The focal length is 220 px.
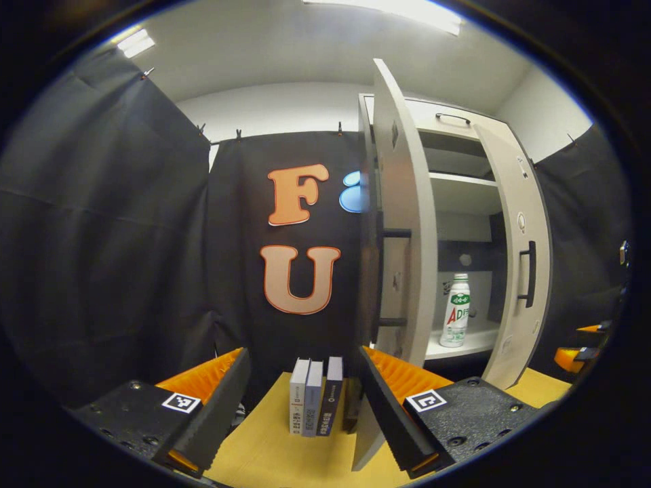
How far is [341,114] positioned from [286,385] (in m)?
1.53

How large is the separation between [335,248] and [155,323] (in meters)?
0.74

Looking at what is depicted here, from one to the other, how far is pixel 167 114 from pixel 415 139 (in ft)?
2.94

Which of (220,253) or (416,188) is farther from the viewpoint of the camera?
(220,253)

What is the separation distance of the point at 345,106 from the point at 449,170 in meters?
0.85

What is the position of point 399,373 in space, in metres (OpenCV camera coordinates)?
(0.045, 0.085, 0.101)

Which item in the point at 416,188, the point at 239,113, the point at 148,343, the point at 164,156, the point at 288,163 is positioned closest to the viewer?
the point at 416,188

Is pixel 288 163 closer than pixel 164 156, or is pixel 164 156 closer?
pixel 164 156

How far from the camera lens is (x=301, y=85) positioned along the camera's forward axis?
49.34 inches

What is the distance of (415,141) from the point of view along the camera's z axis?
184 millimetres

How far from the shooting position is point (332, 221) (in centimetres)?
86.8

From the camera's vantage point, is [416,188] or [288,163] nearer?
[416,188]

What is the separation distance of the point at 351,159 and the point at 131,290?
3.352 feet

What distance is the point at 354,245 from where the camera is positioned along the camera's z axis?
847mm

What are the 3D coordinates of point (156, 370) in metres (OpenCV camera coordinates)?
(-0.550, 0.487, 0.436)

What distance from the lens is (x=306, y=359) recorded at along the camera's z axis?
32.24 inches

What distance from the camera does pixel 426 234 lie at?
0.558 ft

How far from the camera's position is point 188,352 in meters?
0.62

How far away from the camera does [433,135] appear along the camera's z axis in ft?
1.52

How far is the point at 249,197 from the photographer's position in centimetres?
92.3

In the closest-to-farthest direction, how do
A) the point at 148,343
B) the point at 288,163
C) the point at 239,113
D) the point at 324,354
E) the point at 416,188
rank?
the point at 416,188 < the point at 148,343 < the point at 324,354 < the point at 288,163 < the point at 239,113

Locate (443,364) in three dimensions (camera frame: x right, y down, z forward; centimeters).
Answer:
(41.9, 45.9, 55.3)

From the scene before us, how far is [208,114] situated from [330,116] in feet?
3.09
